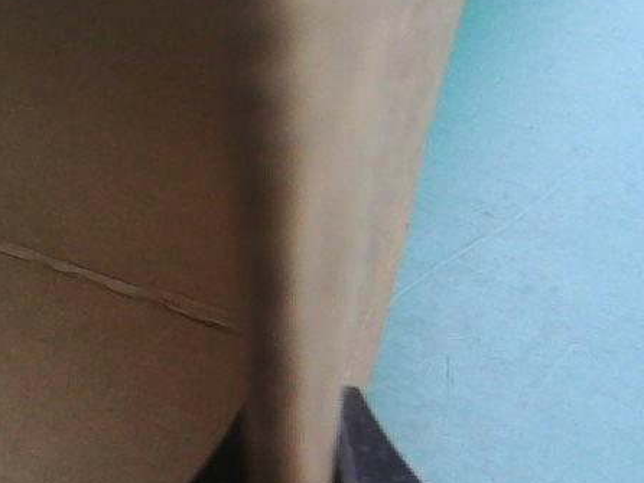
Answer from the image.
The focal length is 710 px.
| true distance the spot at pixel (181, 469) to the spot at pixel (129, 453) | 15mm |
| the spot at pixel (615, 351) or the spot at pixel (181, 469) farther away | The spot at pixel (615, 351) |
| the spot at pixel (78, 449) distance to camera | 185mm |
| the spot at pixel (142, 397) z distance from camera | 191mm |
